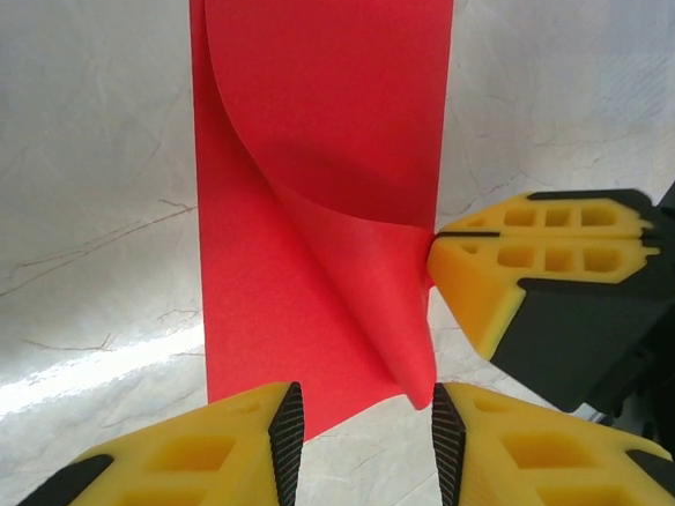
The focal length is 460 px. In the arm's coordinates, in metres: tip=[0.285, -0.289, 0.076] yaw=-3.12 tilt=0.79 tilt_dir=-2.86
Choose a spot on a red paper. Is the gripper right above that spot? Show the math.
Red paper: pixel (321, 50)
Where the gripper would land: (228, 317)
Gap right in the picture ≈ 0.036 m
Gap up in the picture ≈ 0.075 m
Picture right, in the arm's axes = (cos(yaw), sin(yaw)) = (cos(-3.12), sin(-3.12)) = (-1.000, -0.022)
Picture up, in the arm's axes = (-sin(yaw), cos(yaw)) = (0.022, -1.000)
Move = gap right × picture right + gap up × picture up = 0.036 × (-1.000, -0.022) + 0.075 × (0.022, -1.000) = (-0.034, -0.076) m
Target = tip + move = (0.285, -0.289) + (-0.034, -0.076) = (0.251, -0.365) m
Length of the move = √((-0.034)² + (-0.076)²) = 0.083 m
Lined up (within 0.02 m)? 0.083 ≥ 0.02, so no
